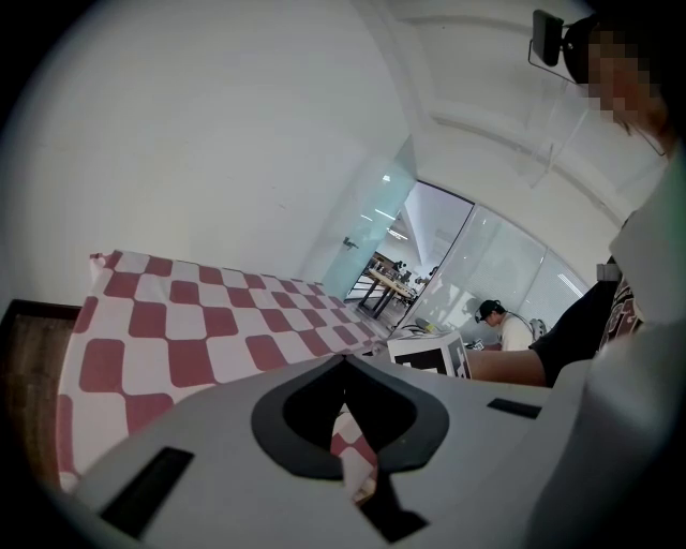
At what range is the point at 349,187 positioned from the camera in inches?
54.17

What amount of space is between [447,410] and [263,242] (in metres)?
1.251

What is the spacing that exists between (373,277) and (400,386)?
3267 millimetres

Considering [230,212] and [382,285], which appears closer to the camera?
[230,212]

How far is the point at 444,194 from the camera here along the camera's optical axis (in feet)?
6.833

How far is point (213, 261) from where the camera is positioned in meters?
0.873

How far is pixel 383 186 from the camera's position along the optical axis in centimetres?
162.5

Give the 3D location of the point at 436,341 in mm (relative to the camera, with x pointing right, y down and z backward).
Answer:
(85, 59, -127)

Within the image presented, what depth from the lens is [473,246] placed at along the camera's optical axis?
173.9 centimetres

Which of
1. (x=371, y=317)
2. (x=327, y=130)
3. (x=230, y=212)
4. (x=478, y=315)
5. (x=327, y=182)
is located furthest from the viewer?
(x=371, y=317)

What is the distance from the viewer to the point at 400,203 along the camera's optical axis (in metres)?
2.107

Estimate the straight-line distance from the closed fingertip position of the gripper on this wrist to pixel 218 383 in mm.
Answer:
227

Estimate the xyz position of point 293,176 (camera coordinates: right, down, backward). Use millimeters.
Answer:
(-333, -673, -966)

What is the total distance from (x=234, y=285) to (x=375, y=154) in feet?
5.370

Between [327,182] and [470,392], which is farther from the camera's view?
[327,182]

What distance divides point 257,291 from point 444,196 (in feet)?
9.023

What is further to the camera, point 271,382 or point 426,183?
point 426,183

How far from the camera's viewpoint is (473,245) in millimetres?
1739

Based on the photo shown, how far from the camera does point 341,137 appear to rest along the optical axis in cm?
101.1

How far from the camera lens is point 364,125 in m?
1.059

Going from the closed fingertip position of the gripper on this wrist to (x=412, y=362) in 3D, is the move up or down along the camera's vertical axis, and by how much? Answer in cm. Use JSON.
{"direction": "down", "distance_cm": 3.2}

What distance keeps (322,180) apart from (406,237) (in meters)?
2.581

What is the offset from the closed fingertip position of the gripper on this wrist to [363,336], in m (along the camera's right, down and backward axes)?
(0.071, 0.169, -0.459)

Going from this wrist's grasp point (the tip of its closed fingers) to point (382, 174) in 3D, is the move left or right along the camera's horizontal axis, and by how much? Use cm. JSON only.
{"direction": "right", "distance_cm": 41.7}

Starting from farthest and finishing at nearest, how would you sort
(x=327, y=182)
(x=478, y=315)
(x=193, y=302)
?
(x=478, y=315) → (x=327, y=182) → (x=193, y=302)

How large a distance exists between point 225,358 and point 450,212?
2867 millimetres

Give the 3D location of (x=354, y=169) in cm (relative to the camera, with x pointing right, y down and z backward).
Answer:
(10.5, -94.6, -128.8)
